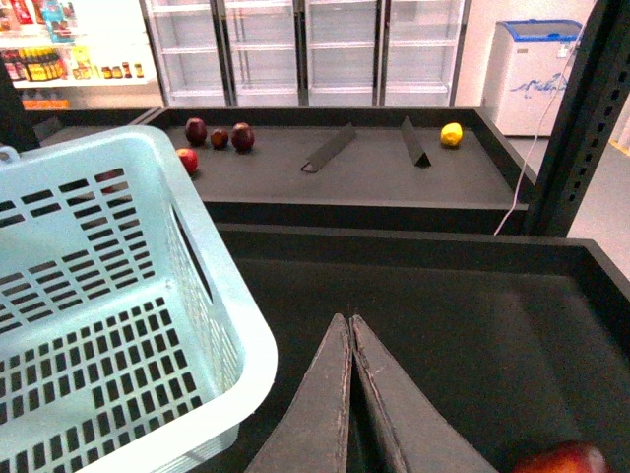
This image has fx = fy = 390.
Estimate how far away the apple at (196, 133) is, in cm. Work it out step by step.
Actual span ~ 9.0 cm
Opposite edges: (196, 117), (196, 145)
Span in pixels = 145 - 117 = 28 px
Depth = focal length * actual span / span in pixels = 390 * 9.0 / 28 = 125.4 cm
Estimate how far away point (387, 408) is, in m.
0.07
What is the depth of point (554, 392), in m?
0.53
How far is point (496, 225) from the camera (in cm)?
79.5
